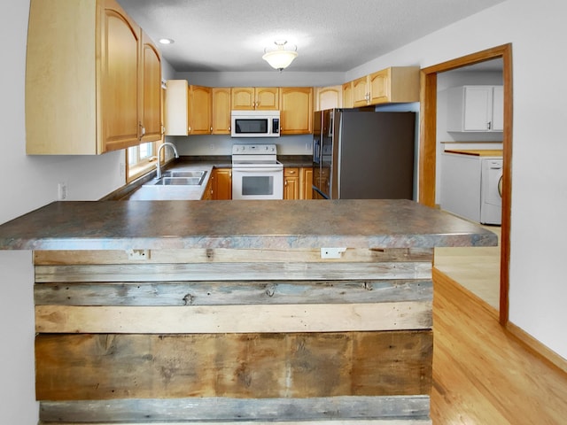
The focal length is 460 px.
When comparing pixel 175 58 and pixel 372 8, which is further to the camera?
pixel 175 58

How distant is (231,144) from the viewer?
6.75m

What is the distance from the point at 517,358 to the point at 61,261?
2523 millimetres

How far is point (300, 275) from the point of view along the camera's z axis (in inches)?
65.4

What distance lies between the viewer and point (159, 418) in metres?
1.71

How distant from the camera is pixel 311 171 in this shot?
6.27 m

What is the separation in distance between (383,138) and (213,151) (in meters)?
2.92

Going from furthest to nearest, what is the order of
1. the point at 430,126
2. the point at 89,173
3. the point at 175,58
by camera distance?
the point at 175,58
the point at 430,126
the point at 89,173

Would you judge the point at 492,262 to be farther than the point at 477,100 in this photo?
No

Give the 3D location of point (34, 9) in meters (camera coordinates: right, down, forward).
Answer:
(-0.89, -0.73, 1.63)

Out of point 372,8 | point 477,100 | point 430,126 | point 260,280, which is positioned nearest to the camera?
point 260,280

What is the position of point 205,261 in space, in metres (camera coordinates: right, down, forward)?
(-0.28, 0.18, 1.63)

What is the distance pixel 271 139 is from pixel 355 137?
7.73 ft

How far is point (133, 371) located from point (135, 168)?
2899 mm

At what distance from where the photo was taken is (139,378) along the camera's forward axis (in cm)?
168

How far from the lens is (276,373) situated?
5.60 ft

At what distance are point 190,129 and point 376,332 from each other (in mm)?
4810

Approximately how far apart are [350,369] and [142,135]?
1.62m

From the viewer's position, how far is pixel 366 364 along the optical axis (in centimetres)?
172

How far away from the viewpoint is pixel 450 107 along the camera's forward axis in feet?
23.3

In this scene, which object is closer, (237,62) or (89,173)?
(89,173)

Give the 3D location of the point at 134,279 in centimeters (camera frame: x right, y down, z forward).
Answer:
(-54, 24, 164)

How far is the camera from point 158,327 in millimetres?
1656
